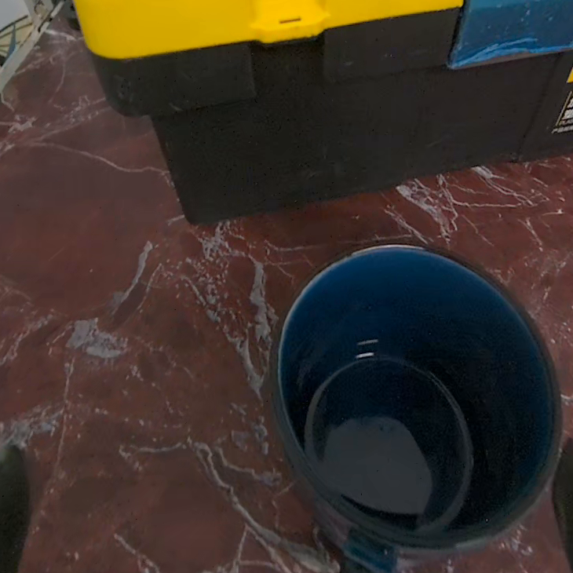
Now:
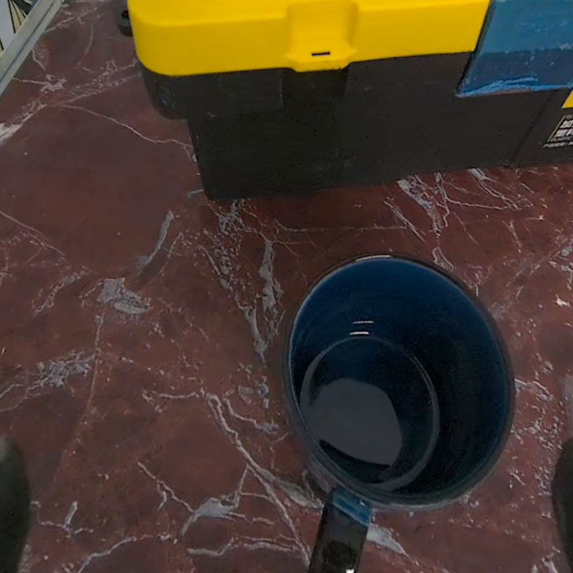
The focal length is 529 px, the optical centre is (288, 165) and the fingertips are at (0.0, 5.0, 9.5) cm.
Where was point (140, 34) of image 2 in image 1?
[85, 12]
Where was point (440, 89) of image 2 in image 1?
[430, 59]
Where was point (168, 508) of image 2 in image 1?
out of view
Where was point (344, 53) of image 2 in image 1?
[317, 18]
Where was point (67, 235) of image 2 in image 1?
[33, 278]
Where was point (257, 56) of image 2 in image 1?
[218, 28]
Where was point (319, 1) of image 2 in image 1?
out of view
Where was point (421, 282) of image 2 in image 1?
[430, 272]
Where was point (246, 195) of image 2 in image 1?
[232, 216]
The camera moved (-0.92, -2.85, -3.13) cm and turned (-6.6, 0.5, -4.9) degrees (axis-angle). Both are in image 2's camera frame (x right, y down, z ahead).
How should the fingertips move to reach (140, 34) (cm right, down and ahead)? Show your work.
Same point in image 1: (85, 12)
Lens distortion: small
Corrected for the turn = (85, 12) rotated by (6.6, -0.5, 4.9) degrees = (88, -75)
Disparity in y = -75 - 34 = -109 px
Pixels from centre = -75 - 165 = -240 px
Depth = (focal length × move down - pixels from centre × move ahead) / disparity = (529 × (-2.85) - (-240) × (-3.13)) / (-109) = (-1507.65 - 751.2) / (-109) = -2258.85 / (-109) = 20.7 cm
Right of the camera ≈ -5.8 cm
Down from the camera ≈ -4.8 cm
From the fingertips = (right, down, depth) - fingertips = (-5.8, -4.8, 20.7) - (0.0, 5.0, 9.5) = (-5.8, -9.8, 11.2) cm
Is that point where the fingertips would close? no
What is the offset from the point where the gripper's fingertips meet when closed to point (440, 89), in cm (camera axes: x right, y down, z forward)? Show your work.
Same point in image 1: (430, 59)
Lens distortion: small
Corrected for the turn = (430, 59) rotated by (6.6, -0.5, 4.9) degrees = (441, 7)
Disparity in y = 7 - 89 = -82 px
Pixels from centre = 7 - 165 = -158 px
Depth = (focal length × move down - pixels from centre × move ahead) / disparity = (529 × (-2.85) - (-158) × (-3.13)) / (-82) = (-1507.65 - 494.54) / (-82) = -2002.19 / (-82) = 24.4 cm
Right of the camera ≈ 7.1 cm
Down from the camera ≈ -3.3 cm
From the fingertips = (right, down, depth) - fingertips = (7.1, -3.3, 24.4) - (0.0, 5.0, 9.5) = (7.1, -8.3, 14.9) cm
Is that point where the fingertips would close? no
